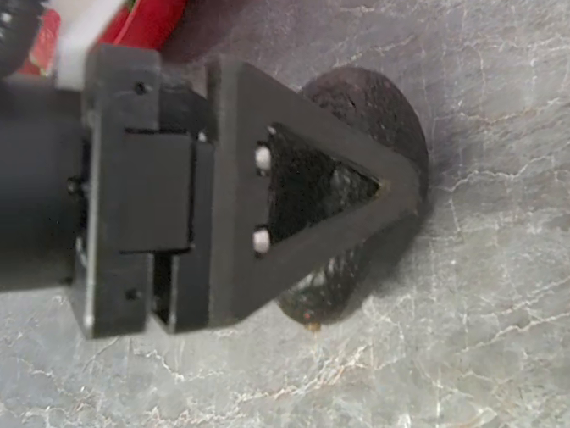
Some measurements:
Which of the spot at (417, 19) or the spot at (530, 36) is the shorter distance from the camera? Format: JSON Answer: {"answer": "spot at (530, 36)"}
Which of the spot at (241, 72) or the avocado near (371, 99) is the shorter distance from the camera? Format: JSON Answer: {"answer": "spot at (241, 72)"}
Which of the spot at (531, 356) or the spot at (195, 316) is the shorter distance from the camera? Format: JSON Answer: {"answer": "spot at (195, 316)"}
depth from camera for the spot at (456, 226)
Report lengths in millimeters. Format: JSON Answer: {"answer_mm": 214}
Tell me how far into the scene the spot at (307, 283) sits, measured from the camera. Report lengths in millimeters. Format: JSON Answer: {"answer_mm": 209}
